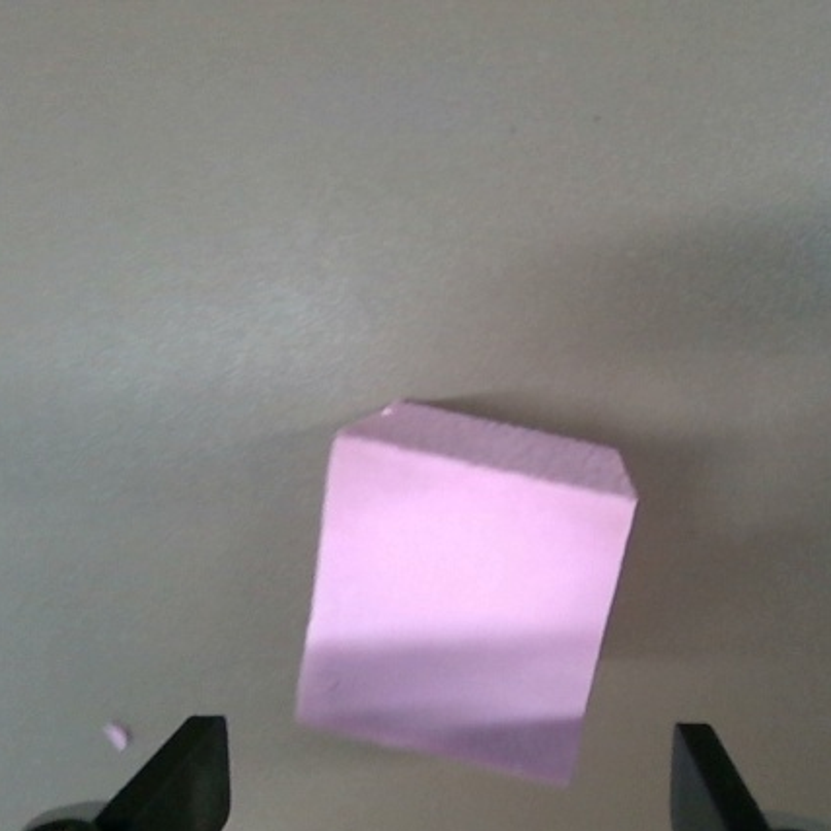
Operator: From the wrist camera view, how far is the pink block from the fingertips?
[A] 5.4 cm [B] 3.0 cm
Robot: [A] 5.4 cm
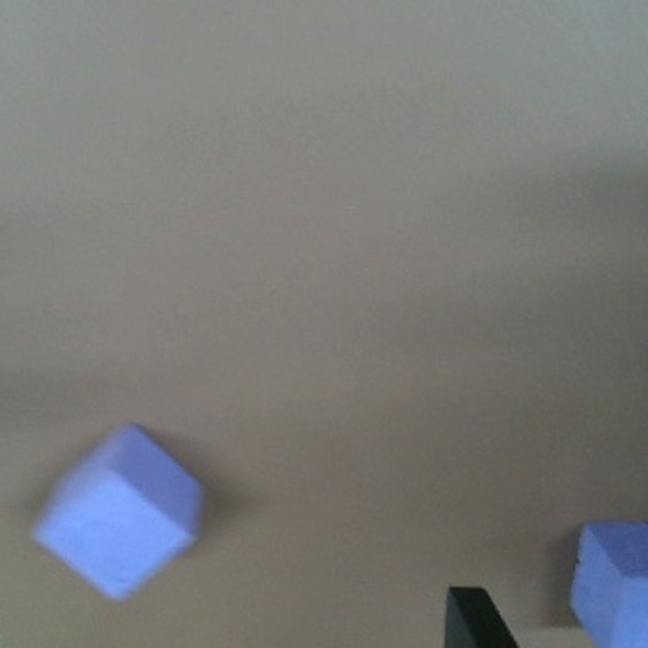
Operator: From the wrist camera view, how far is the light blue block at [121, 513] from the fingertips?
[A] 25.2 cm [B] 3.0 cm [C] 12.4 cm [D] 6.1 cm
Robot: [A] 25.2 cm
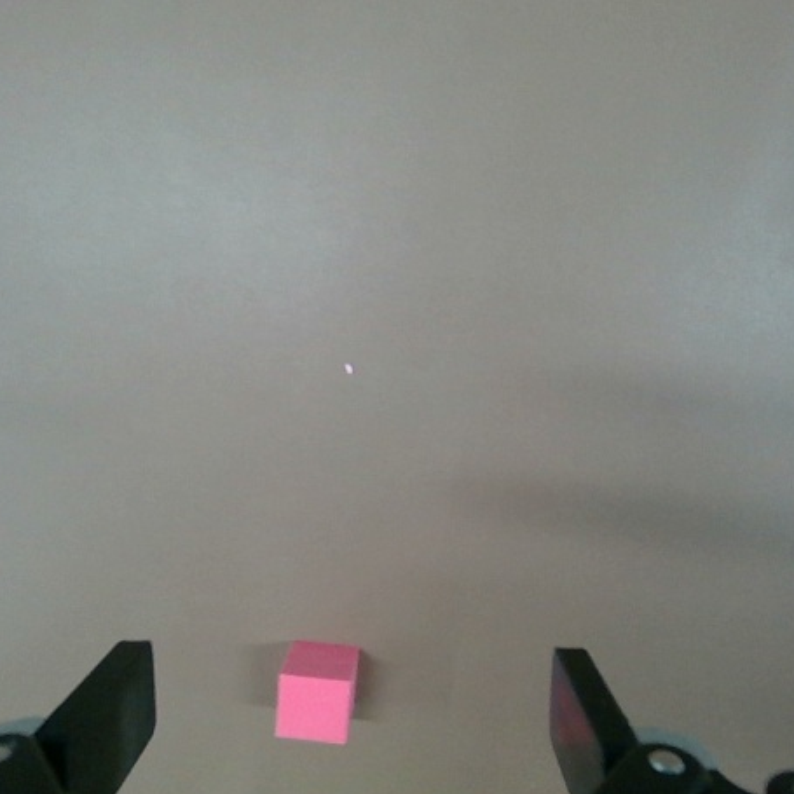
Operator: From the wrist camera view, how far is the pink block at [318, 670] from the fingertips?
[A] 79.3 cm [B] 24.9 cm [C] 141.6 cm [D] 44.4 cm
Robot: [D] 44.4 cm
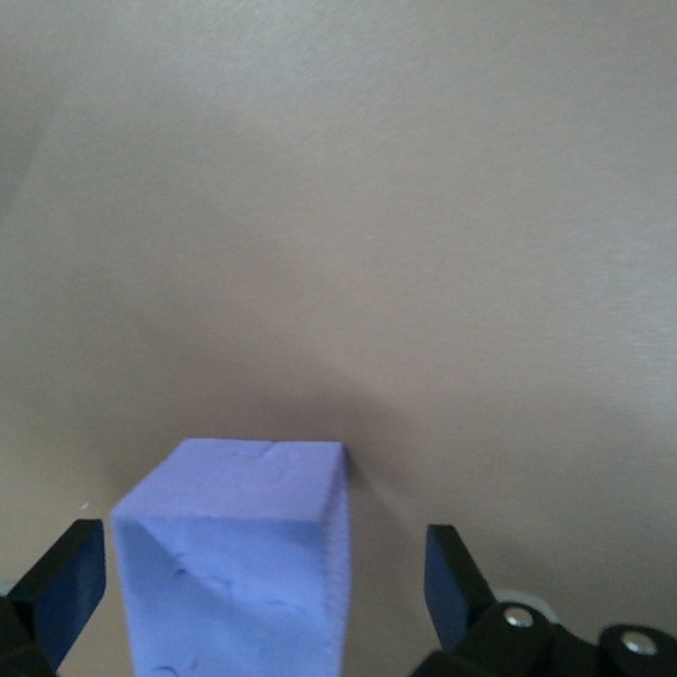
Operator: From the wrist camera view, how far is the blue-purple block from the fingertips?
Robot: 2.5 cm
